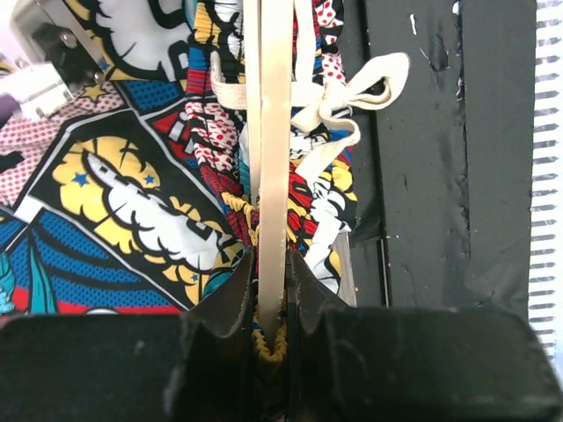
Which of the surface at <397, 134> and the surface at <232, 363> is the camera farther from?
surface at <397, 134>

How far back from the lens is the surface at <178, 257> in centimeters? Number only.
25.0

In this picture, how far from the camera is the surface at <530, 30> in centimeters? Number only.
21.9

